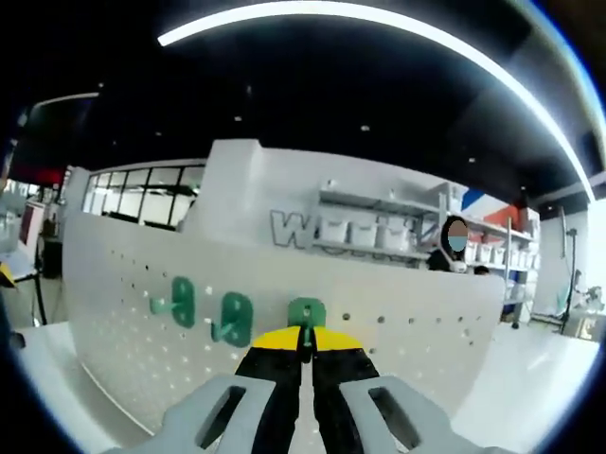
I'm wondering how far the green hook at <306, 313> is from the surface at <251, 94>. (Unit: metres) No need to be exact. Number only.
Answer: 2.5
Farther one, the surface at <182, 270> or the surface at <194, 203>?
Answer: surface at <194, 203>
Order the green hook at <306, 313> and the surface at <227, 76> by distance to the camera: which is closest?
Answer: green hook at <306, 313>
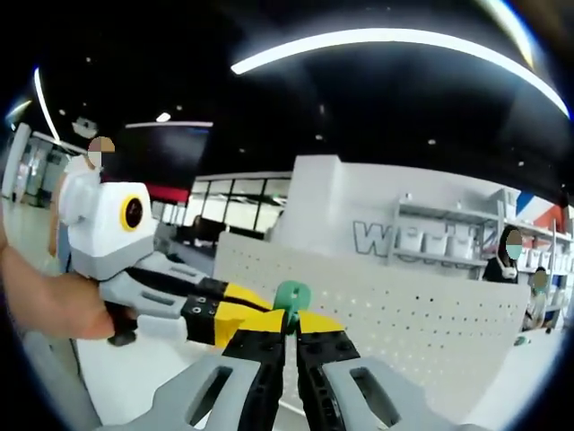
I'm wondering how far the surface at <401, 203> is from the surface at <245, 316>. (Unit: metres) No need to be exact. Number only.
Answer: 2.2
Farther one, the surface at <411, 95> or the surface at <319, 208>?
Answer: surface at <319, 208>
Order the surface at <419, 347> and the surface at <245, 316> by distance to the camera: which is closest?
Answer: surface at <245, 316>
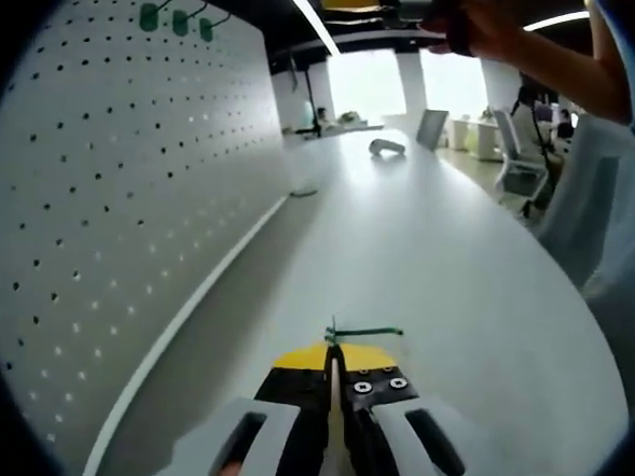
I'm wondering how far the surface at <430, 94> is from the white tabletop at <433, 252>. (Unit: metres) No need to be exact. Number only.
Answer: 5.8
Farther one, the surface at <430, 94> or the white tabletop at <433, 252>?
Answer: surface at <430, 94>
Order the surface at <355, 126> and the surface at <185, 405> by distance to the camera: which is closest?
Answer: surface at <185, 405>
